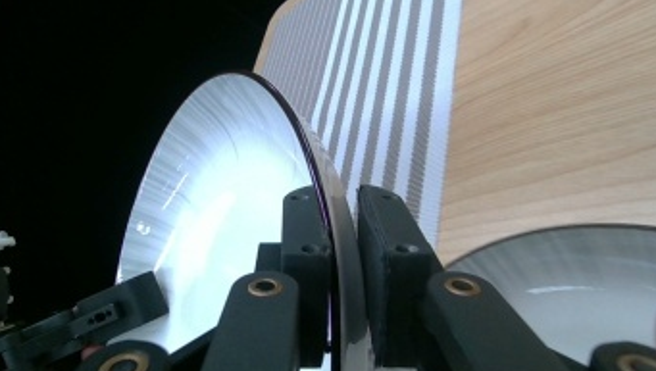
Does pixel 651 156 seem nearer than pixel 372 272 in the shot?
No

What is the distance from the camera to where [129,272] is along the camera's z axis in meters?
0.213

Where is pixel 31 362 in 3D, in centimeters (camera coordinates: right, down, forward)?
(-13.1, 7.8, 17.5)

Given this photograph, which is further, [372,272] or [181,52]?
[181,52]

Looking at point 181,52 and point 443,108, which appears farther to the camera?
point 181,52

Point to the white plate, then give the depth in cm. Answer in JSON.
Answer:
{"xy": [216, 185], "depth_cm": 19.4}

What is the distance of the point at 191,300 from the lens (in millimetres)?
193

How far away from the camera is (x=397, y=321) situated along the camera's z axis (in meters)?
0.077

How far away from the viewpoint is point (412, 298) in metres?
0.076

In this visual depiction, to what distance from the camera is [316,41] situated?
45.8 centimetres

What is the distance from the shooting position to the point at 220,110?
0.181m

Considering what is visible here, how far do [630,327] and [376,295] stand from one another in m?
0.107

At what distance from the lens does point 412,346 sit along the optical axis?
7.7 centimetres

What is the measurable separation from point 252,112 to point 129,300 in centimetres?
11.0

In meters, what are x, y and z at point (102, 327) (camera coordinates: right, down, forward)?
(-0.109, 0.069, 0.194)

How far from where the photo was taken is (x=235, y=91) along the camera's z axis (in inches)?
6.76

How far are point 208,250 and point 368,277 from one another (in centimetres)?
12.5

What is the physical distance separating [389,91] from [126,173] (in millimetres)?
848
